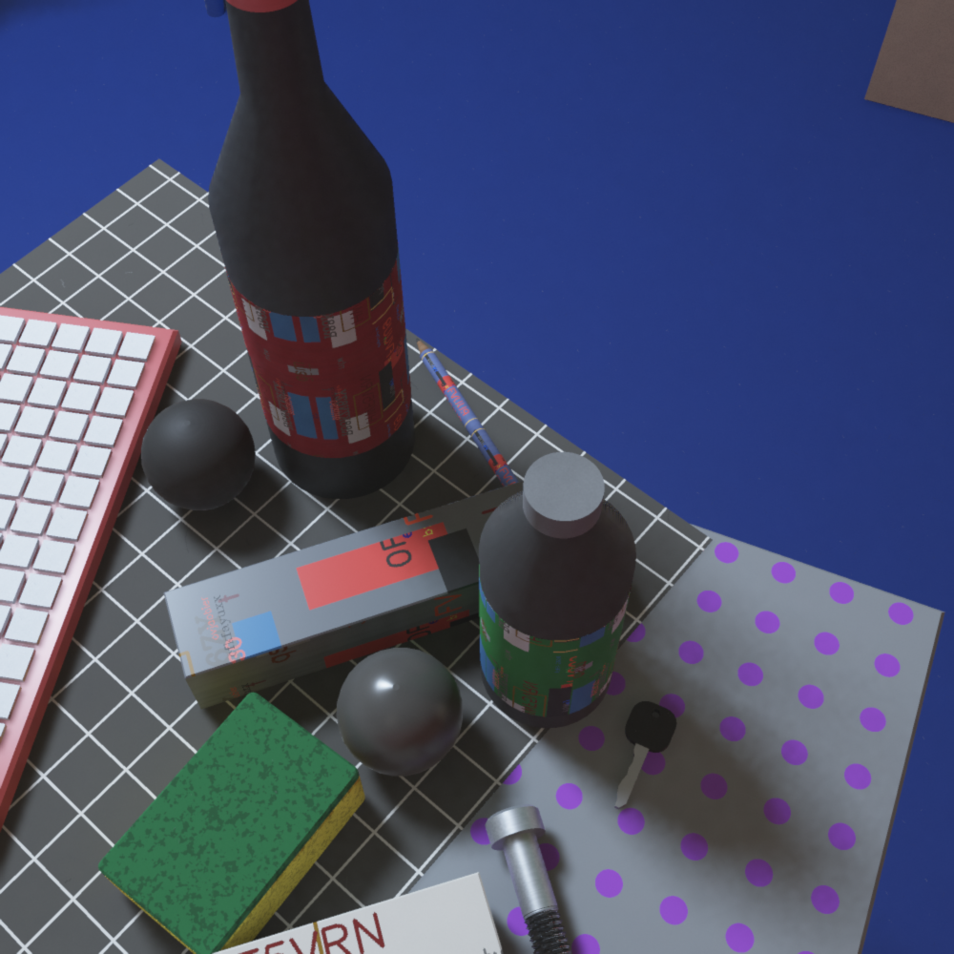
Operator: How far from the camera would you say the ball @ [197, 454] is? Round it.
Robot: 0.61 meters
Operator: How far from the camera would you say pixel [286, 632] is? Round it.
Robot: 0.57 meters
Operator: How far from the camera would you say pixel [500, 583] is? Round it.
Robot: 0.49 meters
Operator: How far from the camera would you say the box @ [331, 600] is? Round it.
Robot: 0.58 meters
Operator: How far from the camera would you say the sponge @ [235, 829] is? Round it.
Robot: 0.52 meters
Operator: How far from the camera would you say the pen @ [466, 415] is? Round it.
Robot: 0.67 meters
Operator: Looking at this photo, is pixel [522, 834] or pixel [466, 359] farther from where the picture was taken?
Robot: pixel [466, 359]
